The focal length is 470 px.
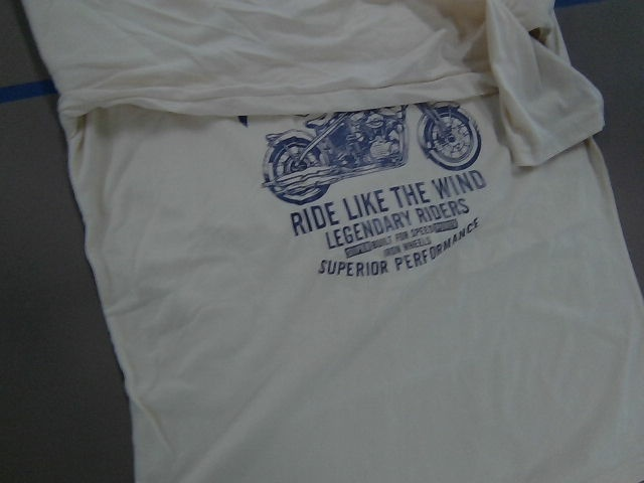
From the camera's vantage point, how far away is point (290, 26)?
34.6cm

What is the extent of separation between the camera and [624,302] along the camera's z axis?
386 mm

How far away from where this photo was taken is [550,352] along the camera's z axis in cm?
36.7

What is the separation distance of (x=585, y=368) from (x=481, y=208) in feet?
0.51

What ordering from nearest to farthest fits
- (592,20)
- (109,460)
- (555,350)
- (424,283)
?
(109,460) → (424,283) → (555,350) → (592,20)

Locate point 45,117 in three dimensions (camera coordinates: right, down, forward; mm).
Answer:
(-181, -83, 305)

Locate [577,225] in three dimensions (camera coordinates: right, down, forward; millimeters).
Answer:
(208, -15, 382)

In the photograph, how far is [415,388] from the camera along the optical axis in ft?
1.11

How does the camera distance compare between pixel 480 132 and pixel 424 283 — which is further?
pixel 480 132

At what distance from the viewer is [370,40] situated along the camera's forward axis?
353 mm

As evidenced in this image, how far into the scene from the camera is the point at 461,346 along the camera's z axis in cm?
35.0

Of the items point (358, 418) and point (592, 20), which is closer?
point (358, 418)

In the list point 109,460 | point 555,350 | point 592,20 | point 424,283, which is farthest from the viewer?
point 592,20

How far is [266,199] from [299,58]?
109 millimetres

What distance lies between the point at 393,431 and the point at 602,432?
17.7 centimetres

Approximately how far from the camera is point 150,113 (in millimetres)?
320

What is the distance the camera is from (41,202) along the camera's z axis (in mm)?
301

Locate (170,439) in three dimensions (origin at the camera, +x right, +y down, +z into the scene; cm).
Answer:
(-9.9, 12.8, 30.6)

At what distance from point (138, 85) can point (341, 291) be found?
0.652 ft

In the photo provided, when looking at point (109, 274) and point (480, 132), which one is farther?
point (480, 132)

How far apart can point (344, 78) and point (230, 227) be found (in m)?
0.14

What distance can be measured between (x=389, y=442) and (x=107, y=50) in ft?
1.09

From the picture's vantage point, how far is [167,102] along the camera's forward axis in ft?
1.05
